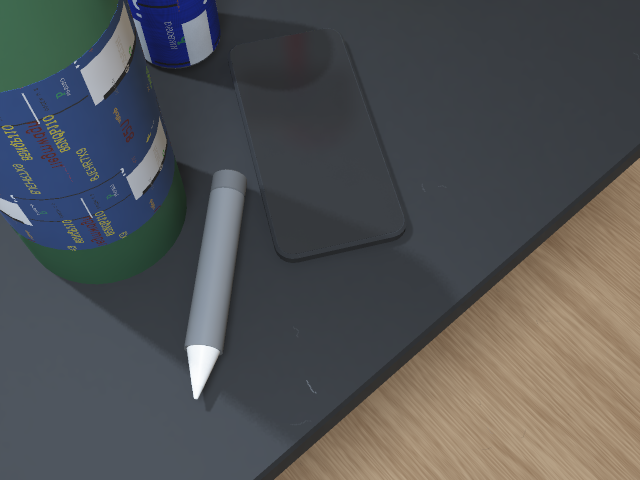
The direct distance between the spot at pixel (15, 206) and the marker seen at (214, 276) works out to 98 mm.
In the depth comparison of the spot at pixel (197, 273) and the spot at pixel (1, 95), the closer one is the spot at pixel (1, 95).
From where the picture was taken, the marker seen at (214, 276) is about 359 mm away.
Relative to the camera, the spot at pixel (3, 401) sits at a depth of 348 mm.
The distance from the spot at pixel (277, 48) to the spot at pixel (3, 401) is 248 mm.
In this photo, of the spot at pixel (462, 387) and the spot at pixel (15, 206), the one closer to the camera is the spot at pixel (15, 206).
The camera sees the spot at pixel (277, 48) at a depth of 439 mm.
